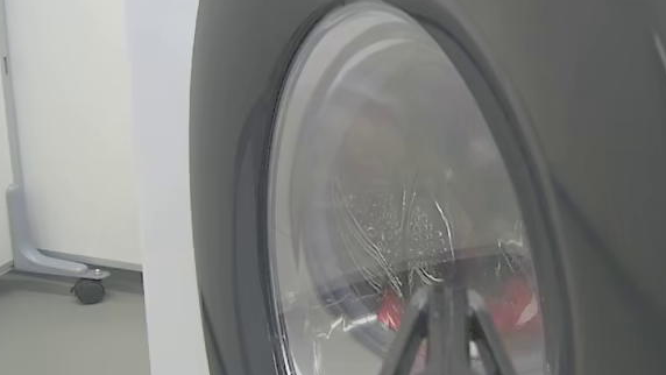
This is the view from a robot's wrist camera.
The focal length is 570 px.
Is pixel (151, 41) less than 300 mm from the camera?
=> no
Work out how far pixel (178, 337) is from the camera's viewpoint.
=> approximately 537 mm
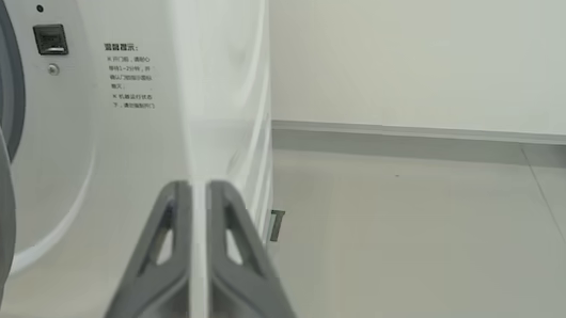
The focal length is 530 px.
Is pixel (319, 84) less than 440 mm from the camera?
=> no
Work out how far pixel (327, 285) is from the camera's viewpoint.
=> approximately 751 mm
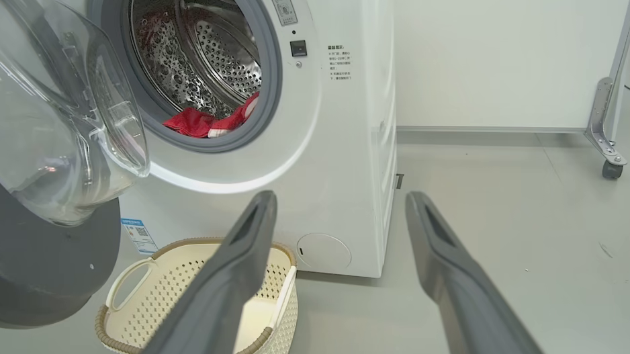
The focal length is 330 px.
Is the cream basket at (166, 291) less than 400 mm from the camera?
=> no
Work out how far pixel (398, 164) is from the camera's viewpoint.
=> approximately 1000 mm
